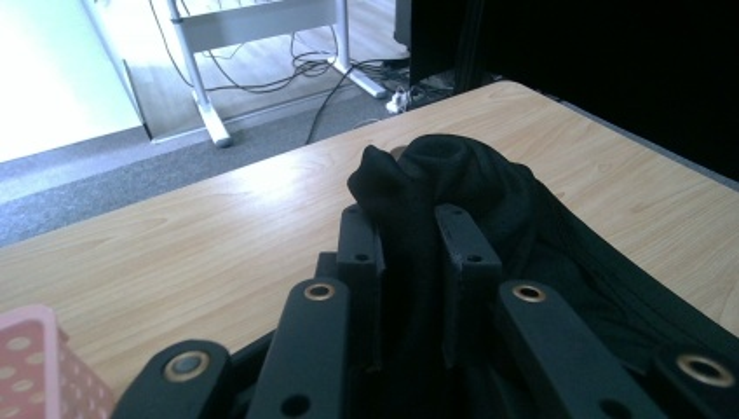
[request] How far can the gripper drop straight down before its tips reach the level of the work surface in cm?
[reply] 17.4
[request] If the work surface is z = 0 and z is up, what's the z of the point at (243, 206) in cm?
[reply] 0.0
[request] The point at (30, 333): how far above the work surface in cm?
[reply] 7.3
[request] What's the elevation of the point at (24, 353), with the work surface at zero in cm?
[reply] 6.1
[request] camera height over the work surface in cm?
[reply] 25.8
